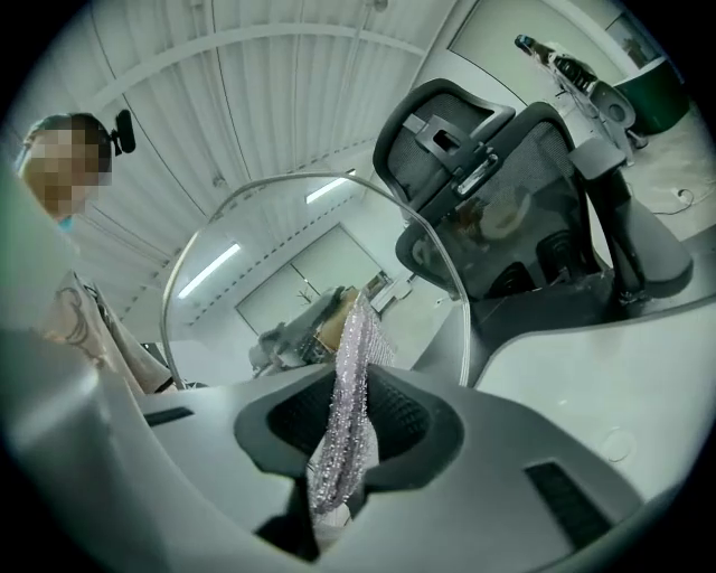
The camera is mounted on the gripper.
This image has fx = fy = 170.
How far is pixel x=282, y=207 from me, looking through this camera?
9.2 feet
How far off is pixel x=474, y=369 from whoever took this picture?
0.8 feet
Roughly how far is pixel x=358, y=218 from pixel x=311, y=186 in the actual scene?
6.2 feet
In this image, is pixel x=311, y=186 over 20 feet away from the camera? Write 1 for yes and 0 for no.
0
Depth of pixel x=358, y=218 from the viewer?
14.9 feet
Guess how far pixel x=374, y=251 is from the lens.
14.6 feet
Could you estimate how far pixel x=351, y=235 is from the camera?
14.5 feet
I'm wondering how far pixel x=351, y=235 is from pixel x=474, y=369.
14.5 feet
